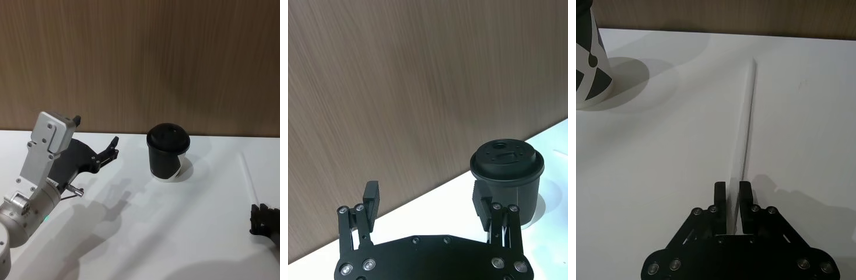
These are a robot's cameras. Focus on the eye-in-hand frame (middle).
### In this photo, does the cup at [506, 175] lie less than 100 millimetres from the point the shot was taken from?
no

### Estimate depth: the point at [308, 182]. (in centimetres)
It's roughly 33.5 centimetres from the lens.

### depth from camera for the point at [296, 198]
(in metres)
0.333 metres from the camera.

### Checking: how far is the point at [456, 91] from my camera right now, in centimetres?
The camera is 40.6 centimetres from the point at [456, 91].

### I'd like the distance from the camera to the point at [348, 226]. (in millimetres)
Looks like 143 millimetres.

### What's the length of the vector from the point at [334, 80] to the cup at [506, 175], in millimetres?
I'd say 256 millimetres.

